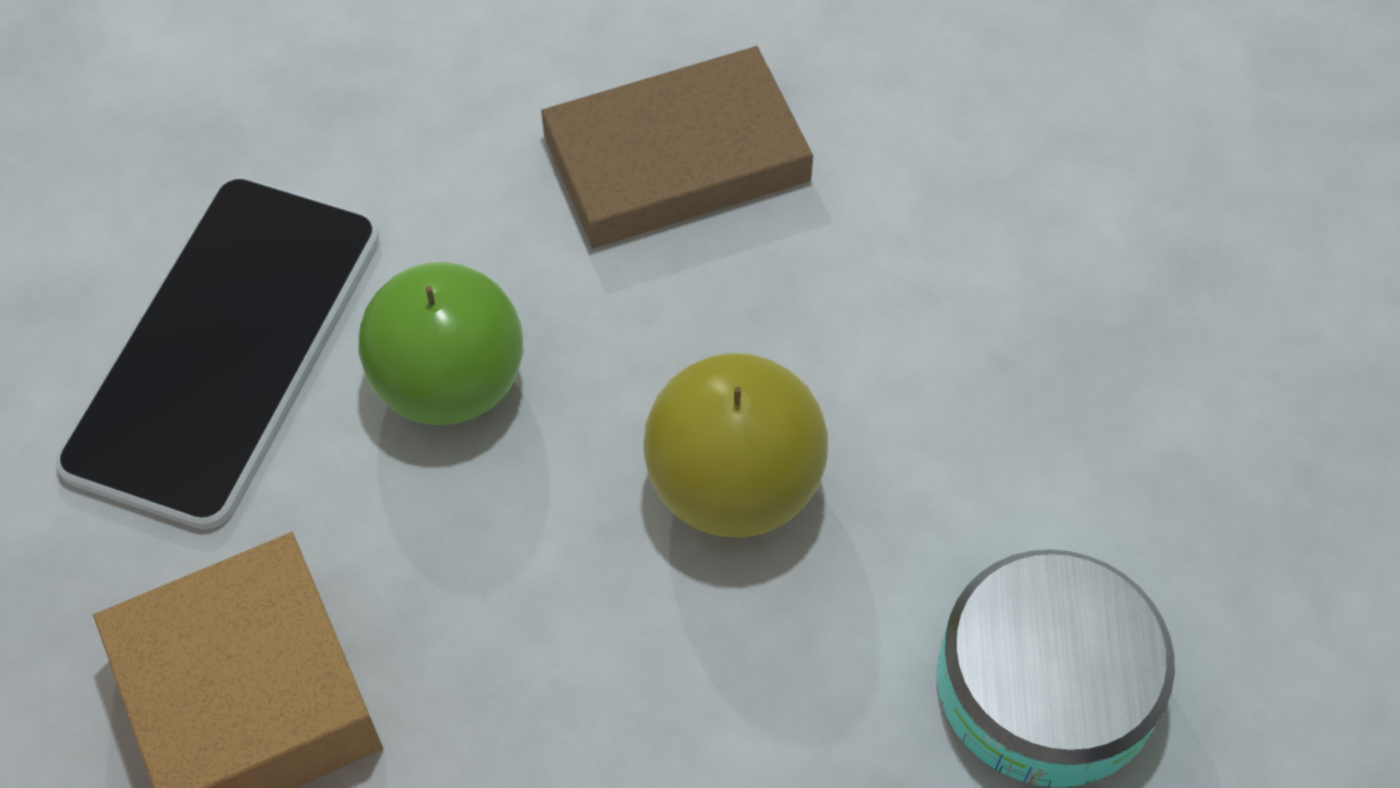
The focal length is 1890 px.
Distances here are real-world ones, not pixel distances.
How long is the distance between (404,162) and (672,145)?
12.3 centimetres

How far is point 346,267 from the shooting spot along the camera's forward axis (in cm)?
81.3

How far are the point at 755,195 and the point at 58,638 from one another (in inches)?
13.61

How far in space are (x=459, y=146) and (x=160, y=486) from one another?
8.17 inches

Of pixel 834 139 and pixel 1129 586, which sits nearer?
pixel 1129 586

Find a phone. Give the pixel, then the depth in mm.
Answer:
[219, 353], 791 mm

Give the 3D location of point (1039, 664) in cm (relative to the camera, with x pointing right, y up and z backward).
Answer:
(12.5, -9.9, -69.3)

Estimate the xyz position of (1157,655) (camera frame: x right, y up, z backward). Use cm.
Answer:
(16.8, -9.6, -69.5)

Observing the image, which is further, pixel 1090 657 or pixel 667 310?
pixel 667 310

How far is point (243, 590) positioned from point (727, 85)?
0.313 meters

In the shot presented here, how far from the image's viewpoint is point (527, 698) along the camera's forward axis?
724mm

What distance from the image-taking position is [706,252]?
0.826m

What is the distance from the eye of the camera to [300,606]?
2.306 ft

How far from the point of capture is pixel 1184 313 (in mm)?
811

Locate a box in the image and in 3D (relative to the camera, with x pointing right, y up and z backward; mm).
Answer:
(676, 146), at (-10, 109, -830)

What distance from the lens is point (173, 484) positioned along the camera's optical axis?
760 mm

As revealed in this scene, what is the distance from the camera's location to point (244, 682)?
68.8 cm

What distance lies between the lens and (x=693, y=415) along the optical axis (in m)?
0.712
